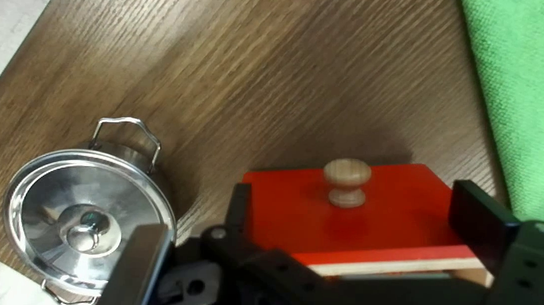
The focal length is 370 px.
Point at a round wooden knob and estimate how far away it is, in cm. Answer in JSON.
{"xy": [348, 172], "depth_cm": 18.3}
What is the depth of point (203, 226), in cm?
25.6
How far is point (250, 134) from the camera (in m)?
0.231
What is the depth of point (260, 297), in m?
0.092
